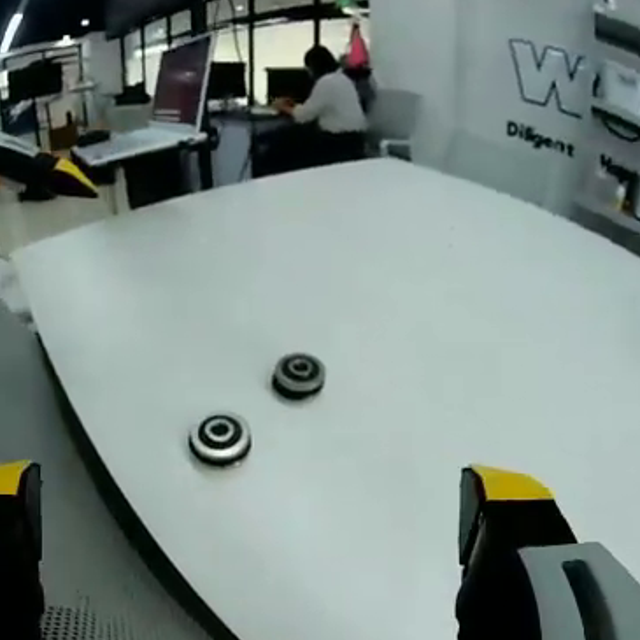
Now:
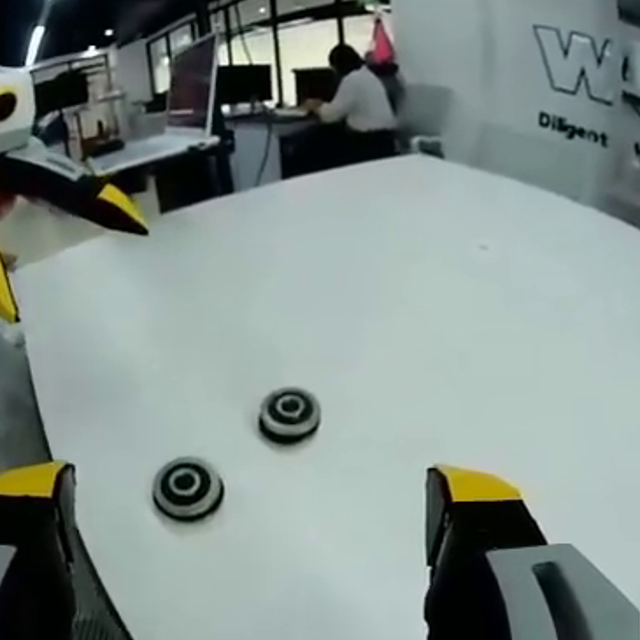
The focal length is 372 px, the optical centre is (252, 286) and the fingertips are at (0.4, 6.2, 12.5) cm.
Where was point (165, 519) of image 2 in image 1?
[200, 465]
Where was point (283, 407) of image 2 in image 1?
[294, 368]
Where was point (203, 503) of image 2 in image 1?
[235, 449]
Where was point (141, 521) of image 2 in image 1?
[178, 466]
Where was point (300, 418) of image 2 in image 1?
[309, 377]
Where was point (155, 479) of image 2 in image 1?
[191, 427]
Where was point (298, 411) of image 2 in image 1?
[307, 371]
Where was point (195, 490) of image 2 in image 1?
[229, 437]
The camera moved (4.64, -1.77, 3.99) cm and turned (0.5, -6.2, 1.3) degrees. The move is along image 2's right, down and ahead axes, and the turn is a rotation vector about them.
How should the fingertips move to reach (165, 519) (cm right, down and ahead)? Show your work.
Match in image 1: (200, 465)
Lens distortion: too large to triangulate
Estimated depth ≈ 19.4 cm
Right of the camera ≈ -5.4 cm
Down from the camera ≈ 14.5 cm
Offset = (right, down, depth) - fingertips = (-5.4, 14.5, 19.4) - (0.4, 6.2, 12.5) = (-5.8, 8.3, 6.9) cm
Is that point where the fingertips would close? no
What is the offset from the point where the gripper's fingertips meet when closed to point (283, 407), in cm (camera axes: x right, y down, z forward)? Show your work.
Match in image 1: (294, 368)
Lens distortion: small
With the camera's turn undone = (294, 368) rotated by (-0.5, 6.2, -1.3) degrees = (338, 372)
Parallax in x = 338 - 283 = 55 px
Pixels from centre = 338 - 252 = 86 px
Depth = (focal length * move right - pixels from centre * move ahead) / parallax = (372 * 4.64 - 86 * 3.99) / 55 = (1726.08 - 343.14) / 55 = 1382.94 / 55 = 25.1 cm
Right of the camera ≈ 2.2 cm
Down from the camera ≈ 8.5 cm
Offset = (right, down, depth) - fingertips = (2.2, 8.5, 25.1) - (0.4, 6.2, 12.5) = (1.8, 2.3, 12.6) cm
Is that point where the fingertips would close? no
